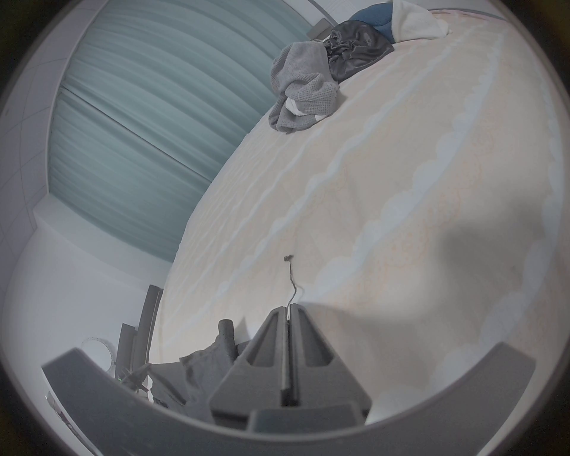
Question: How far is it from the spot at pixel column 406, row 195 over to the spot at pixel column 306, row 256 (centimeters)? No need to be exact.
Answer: ~8 cm

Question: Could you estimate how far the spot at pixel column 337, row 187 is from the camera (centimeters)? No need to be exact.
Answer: ~12 cm

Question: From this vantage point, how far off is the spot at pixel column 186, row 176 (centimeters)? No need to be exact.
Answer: ~135 cm

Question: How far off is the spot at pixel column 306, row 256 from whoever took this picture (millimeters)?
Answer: ~109 mm

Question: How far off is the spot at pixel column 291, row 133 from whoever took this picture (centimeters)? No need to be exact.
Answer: ~26 cm

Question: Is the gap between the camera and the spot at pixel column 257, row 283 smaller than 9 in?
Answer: Yes

